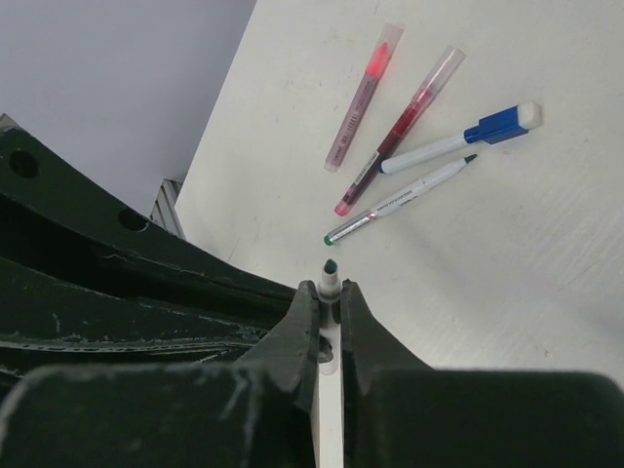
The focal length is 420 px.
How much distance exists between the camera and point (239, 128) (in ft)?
1.665

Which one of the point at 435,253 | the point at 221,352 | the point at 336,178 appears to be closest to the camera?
the point at 221,352

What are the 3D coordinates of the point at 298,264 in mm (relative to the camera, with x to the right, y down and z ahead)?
(-11, 27, 369)

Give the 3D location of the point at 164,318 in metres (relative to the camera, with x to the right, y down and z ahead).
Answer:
(-0.046, 0.026, 0.133)

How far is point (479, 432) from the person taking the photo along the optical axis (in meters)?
0.030

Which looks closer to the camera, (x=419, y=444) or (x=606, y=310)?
(x=419, y=444)

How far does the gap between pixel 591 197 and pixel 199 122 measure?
60.0cm

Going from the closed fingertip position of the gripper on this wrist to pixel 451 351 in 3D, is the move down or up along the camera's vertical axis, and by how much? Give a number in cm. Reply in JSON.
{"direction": "down", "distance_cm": 4.9}

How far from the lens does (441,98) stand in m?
0.272

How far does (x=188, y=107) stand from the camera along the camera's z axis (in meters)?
0.658

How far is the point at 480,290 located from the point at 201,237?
0.401 m

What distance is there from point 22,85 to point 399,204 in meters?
0.530

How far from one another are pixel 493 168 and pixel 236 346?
17.5cm

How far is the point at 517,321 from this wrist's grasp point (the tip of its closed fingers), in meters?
0.118

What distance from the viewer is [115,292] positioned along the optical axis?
0.482 ft

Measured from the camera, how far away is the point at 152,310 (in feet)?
0.434

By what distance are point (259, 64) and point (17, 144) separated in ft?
1.335

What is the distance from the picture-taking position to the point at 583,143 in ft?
0.646

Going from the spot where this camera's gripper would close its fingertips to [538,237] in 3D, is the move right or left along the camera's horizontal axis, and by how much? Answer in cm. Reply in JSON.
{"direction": "right", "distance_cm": 10.8}

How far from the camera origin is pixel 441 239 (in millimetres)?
255

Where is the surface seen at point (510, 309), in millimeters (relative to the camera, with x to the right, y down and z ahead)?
(104, 40, 214)

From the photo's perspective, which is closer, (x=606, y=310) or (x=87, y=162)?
(x=606, y=310)

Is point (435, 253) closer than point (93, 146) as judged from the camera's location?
Yes

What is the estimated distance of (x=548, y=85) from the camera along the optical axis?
21.5 centimetres

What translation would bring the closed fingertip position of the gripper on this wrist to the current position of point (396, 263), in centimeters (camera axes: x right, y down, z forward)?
(4.9, 0.1, 13.2)

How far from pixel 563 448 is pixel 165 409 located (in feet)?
0.097

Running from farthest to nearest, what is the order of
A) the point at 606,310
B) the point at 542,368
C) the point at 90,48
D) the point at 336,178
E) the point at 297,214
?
the point at 90,48, the point at 297,214, the point at 336,178, the point at 542,368, the point at 606,310
